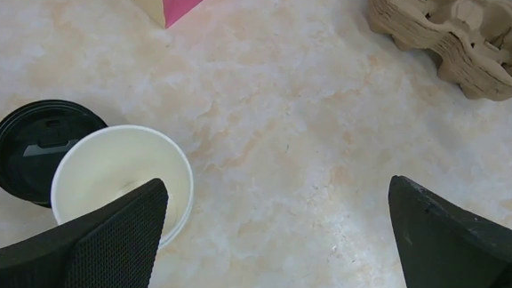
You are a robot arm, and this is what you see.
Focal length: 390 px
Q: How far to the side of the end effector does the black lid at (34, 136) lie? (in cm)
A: Left: 21 cm
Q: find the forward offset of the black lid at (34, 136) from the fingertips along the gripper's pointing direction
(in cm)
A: 13 cm
